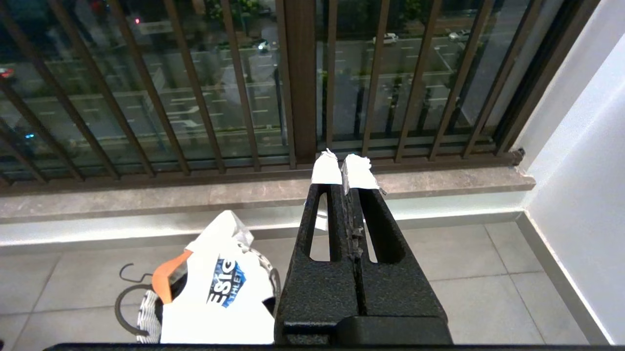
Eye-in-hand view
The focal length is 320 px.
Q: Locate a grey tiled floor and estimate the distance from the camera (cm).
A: (463, 263), 123.4 cm
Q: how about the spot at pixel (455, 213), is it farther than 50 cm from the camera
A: yes
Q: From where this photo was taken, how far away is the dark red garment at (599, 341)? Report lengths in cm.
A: not visible
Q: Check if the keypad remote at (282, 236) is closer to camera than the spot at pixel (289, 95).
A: not found
